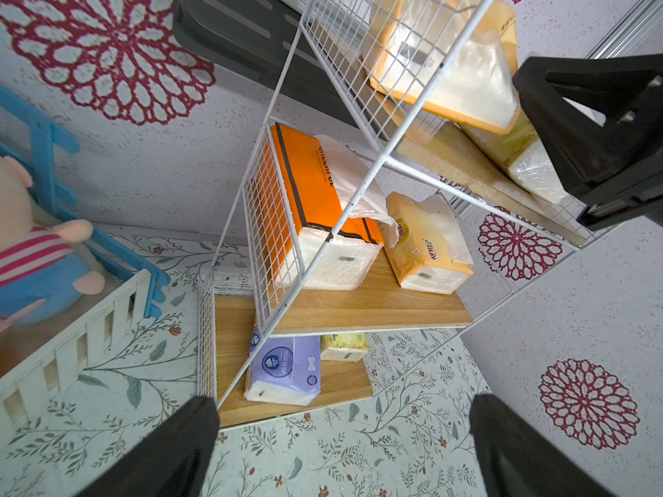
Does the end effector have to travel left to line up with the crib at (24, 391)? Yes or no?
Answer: Yes
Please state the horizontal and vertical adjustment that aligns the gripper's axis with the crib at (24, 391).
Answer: Left: 29.7 centimetres and down: 13.5 centimetres
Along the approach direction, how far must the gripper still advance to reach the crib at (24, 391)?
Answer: 11.1 centimetres
